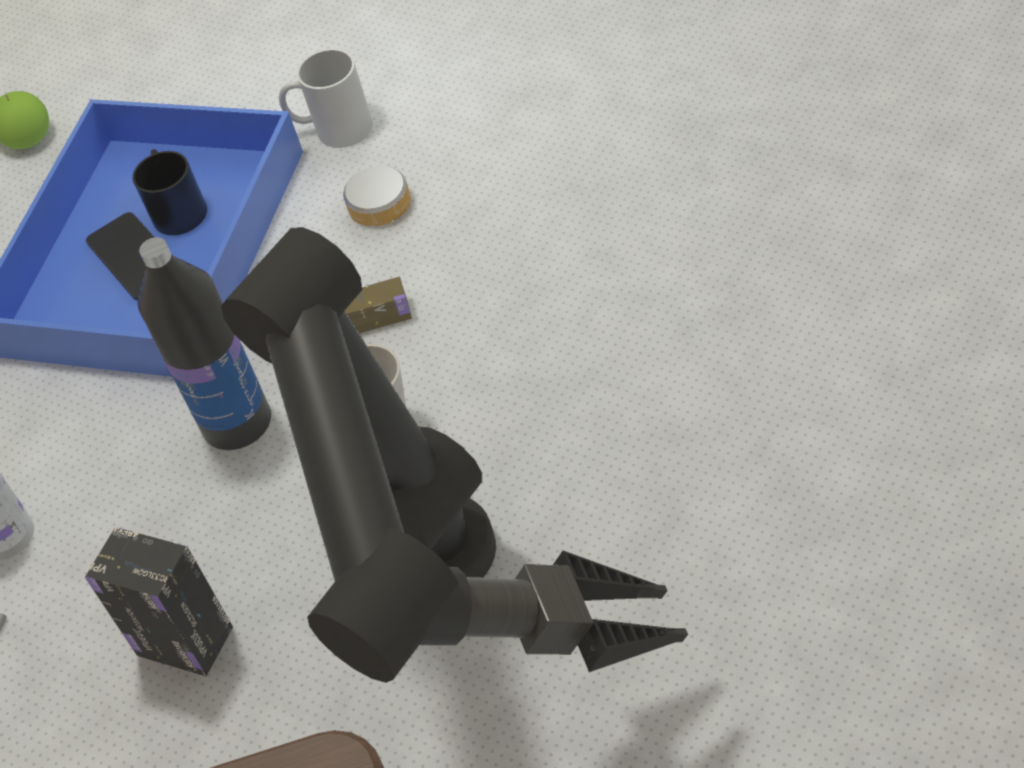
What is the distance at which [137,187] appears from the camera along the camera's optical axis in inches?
90.67

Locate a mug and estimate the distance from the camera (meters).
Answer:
(170,192), 2.297 meters

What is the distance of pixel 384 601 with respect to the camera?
152.3 cm

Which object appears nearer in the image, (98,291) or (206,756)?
(206,756)

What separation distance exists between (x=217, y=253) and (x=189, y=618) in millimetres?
544

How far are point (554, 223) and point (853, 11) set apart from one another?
532mm

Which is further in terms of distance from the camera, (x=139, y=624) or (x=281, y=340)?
(x=139, y=624)

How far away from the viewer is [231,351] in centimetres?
201.0

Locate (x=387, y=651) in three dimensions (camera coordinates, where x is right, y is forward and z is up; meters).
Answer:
(-0.107, 1.515, -0.229)

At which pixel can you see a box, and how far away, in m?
(160, 600), 1.800 m

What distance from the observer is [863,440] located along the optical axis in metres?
1.969

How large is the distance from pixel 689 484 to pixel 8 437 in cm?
84.9

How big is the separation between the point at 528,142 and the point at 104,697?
36.09 inches

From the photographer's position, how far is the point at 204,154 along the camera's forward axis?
8.023ft

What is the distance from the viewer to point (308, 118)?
2.415 meters

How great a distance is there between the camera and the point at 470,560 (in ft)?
6.285

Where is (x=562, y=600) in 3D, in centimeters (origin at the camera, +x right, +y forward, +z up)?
(4.7, 164.0, -20.1)

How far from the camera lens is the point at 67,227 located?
7.875 feet

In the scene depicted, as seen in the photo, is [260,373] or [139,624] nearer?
[139,624]
